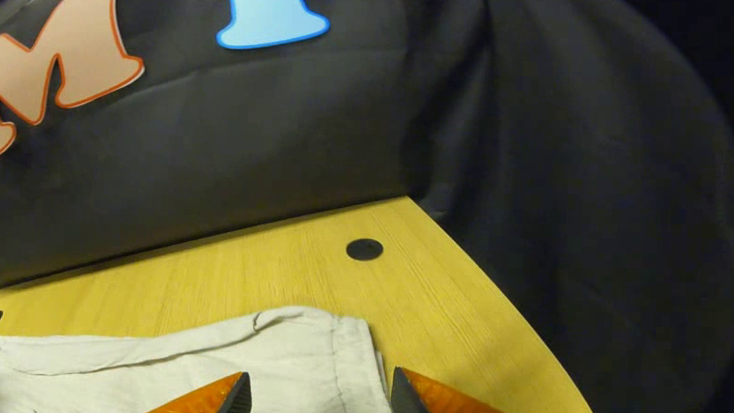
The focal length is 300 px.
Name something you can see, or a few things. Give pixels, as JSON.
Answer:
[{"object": "trousers", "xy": [188, 384]}]

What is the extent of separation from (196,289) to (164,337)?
0.12 m

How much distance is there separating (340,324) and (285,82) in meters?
0.38

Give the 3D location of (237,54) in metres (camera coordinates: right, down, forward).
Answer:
(-0.171, -0.263, 0.352)

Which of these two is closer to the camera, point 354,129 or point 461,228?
point 354,129

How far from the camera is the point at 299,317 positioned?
28.2 cm

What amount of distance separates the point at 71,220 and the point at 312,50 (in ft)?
1.70

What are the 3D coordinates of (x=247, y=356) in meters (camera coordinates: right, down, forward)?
(-0.121, 0.174, 0.252)

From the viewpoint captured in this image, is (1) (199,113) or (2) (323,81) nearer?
(1) (199,113)

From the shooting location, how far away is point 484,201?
0.68 metres

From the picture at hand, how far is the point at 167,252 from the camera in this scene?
1.490 feet

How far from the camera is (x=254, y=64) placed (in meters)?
0.37

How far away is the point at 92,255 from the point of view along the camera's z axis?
375 mm

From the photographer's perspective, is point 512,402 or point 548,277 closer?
point 512,402

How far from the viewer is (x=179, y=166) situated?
1.267 feet

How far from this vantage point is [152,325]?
292 millimetres

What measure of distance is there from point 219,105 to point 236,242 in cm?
26.3

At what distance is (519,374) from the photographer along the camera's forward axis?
0.23 meters
